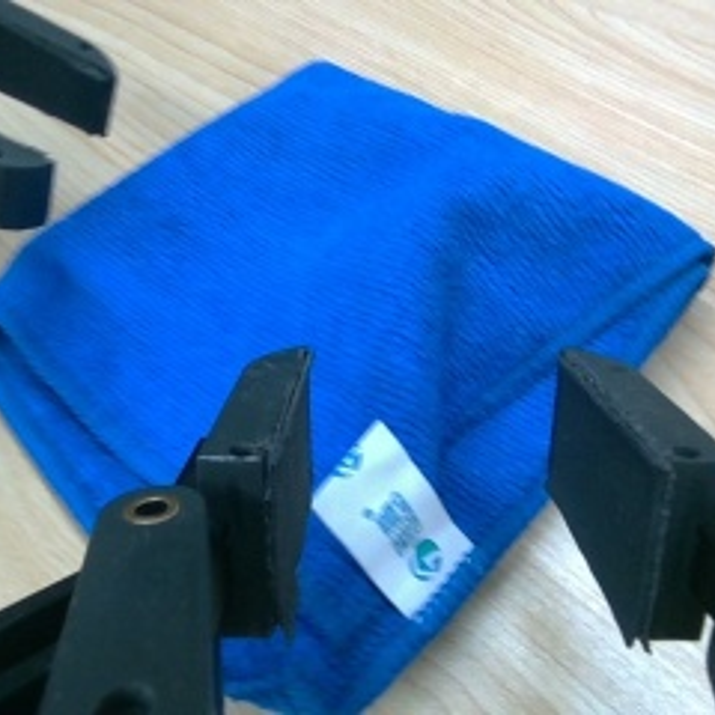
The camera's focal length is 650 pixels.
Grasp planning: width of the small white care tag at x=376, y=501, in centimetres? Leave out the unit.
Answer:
2.2
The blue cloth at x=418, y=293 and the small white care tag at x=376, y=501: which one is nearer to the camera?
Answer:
small white care tag
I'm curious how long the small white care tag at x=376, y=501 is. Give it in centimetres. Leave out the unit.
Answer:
3.3
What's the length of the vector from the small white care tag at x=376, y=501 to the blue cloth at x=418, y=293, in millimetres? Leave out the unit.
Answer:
51
